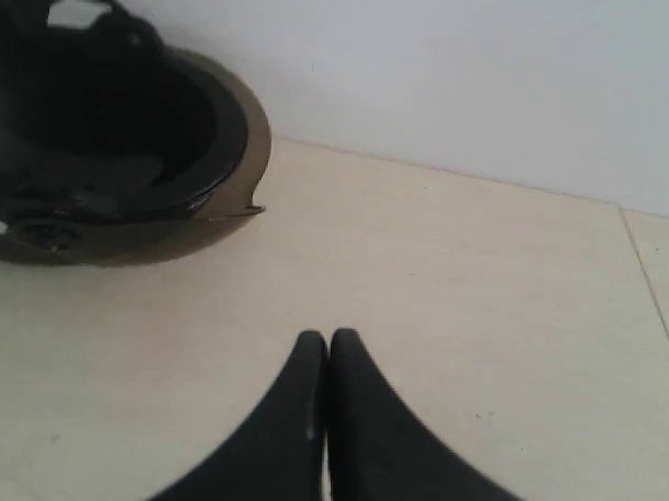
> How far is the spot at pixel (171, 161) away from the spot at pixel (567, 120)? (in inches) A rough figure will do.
15
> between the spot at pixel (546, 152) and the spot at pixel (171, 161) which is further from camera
spot at pixel (546, 152)
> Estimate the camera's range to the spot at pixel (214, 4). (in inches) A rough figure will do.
19
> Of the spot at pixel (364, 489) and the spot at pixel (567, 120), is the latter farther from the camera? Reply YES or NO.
YES
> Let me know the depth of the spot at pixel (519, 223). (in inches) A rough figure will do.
23
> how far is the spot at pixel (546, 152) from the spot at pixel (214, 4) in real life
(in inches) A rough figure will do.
14
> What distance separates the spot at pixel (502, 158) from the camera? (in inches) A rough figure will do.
23
